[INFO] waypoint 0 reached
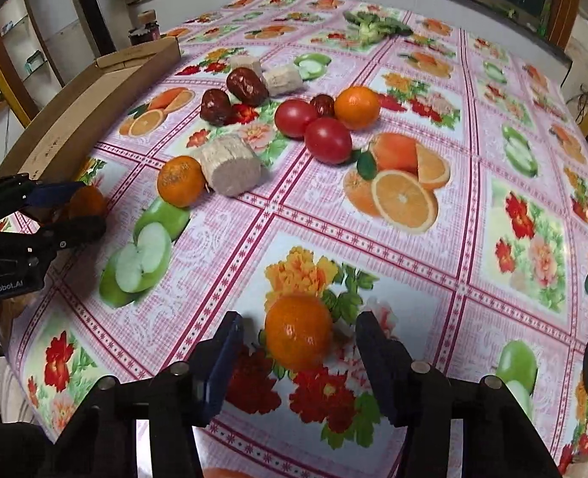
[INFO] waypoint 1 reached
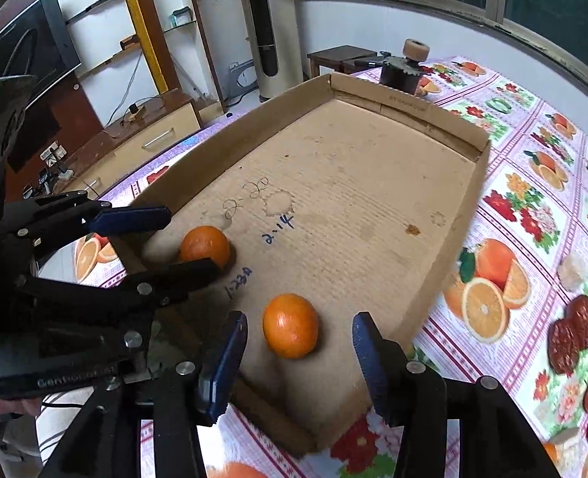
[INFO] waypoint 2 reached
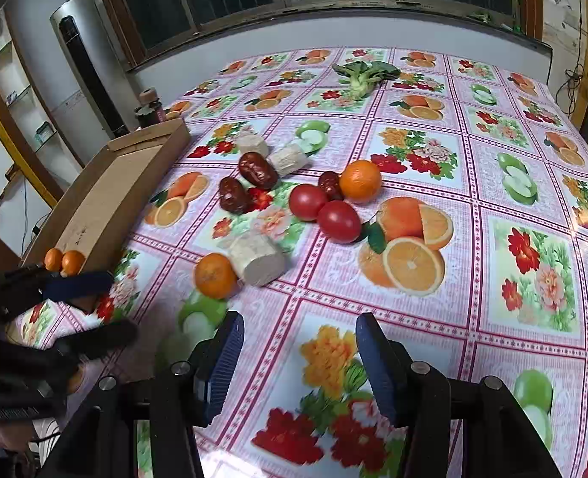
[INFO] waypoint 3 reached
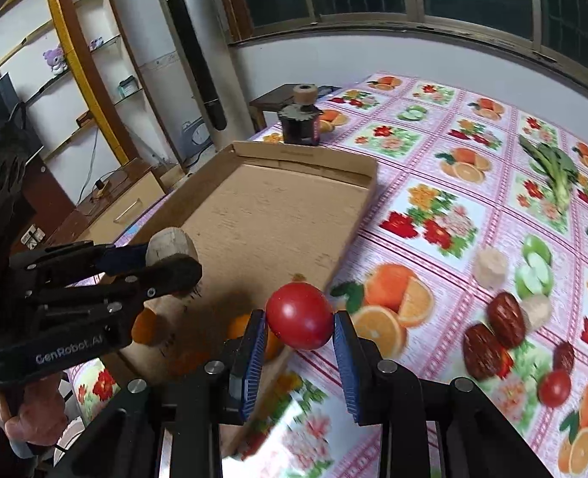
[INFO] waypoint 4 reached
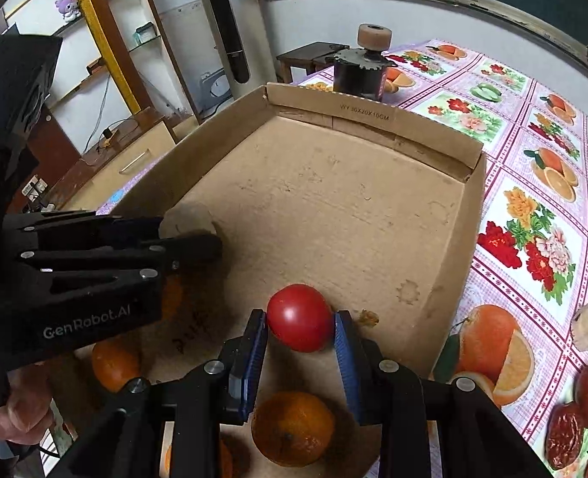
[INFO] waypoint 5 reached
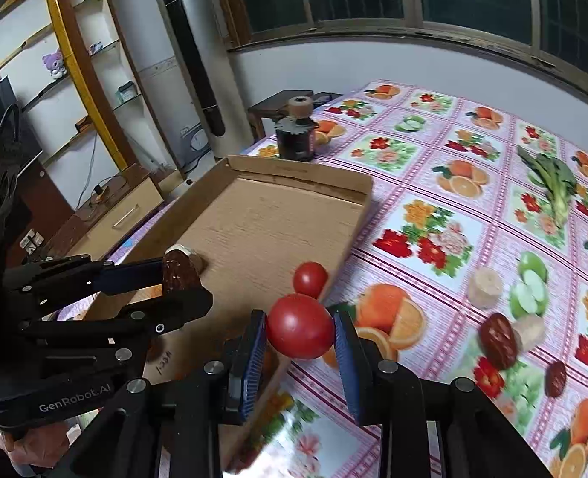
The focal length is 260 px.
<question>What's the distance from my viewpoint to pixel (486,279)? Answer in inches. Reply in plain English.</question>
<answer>Relative to the camera, pixel (486,279) sits at a depth of 6.8 inches.</answer>
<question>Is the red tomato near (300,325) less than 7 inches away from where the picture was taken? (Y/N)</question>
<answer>Y</answer>
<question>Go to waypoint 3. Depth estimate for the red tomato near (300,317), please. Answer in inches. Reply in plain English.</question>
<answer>The red tomato near (300,317) has a depth from the camera of 4.2 inches.</answer>
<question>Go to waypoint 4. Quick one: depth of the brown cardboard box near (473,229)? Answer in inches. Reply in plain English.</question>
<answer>From the lens, the brown cardboard box near (473,229) is about 4.6 inches away.</answer>
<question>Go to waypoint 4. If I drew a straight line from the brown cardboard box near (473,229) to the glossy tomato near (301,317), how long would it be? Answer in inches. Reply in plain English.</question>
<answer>The Euclidean distance from the brown cardboard box near (473,229) to the glossy tomato near (301,317) measures 4.0 inches.</answer>
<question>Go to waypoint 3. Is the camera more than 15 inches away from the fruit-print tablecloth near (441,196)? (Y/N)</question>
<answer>N</answer>
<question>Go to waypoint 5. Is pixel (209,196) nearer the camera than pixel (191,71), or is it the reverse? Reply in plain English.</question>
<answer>Comparing how far pixel (209,196) and pixel (191,71) are from the camera, the nearer is pixel (209,196).</answer>
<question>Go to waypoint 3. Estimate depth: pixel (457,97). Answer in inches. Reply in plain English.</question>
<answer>Along the camera's viewing axis, pixel (457,97) is 16.4 inches out.</answer>
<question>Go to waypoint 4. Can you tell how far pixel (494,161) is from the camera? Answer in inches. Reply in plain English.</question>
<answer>From the lens, pixel (494,161) is about 7.3 inches away.</answer>
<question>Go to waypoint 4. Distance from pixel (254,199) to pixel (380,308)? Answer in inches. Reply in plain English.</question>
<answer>A straight line from pixel (380,308) to pixel (254,199) would be 4.4 inches long.</answer>
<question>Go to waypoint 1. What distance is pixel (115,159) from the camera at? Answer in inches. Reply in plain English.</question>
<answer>Relative to the camera, pixel (115,159) sits at a depth of 51.5 inches.</answer>
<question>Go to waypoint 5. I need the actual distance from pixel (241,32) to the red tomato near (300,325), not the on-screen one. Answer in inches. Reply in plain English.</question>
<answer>The straight-line distance between pixel (241,32) and the red tomato near (300,325) is 84.5 inches.</answer>
